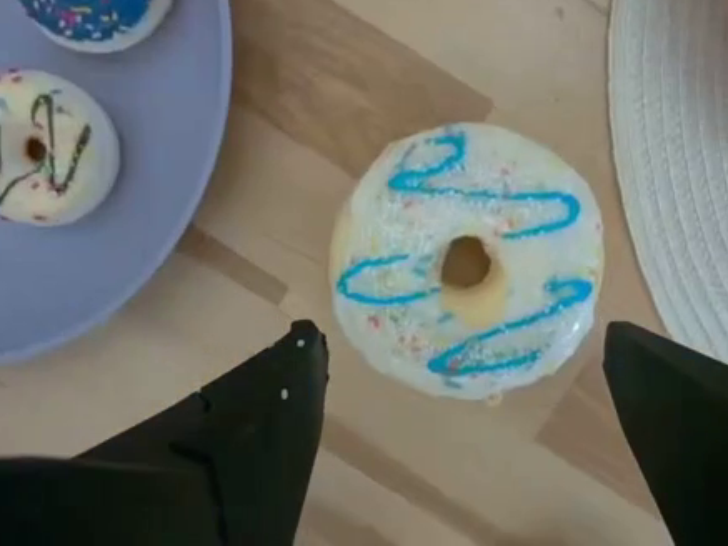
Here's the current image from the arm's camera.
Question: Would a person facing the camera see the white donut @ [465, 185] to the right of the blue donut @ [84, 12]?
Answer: no

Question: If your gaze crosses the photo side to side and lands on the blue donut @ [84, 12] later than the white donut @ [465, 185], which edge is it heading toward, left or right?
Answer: left

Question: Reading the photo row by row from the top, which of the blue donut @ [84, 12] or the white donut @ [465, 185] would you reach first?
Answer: the blue donut

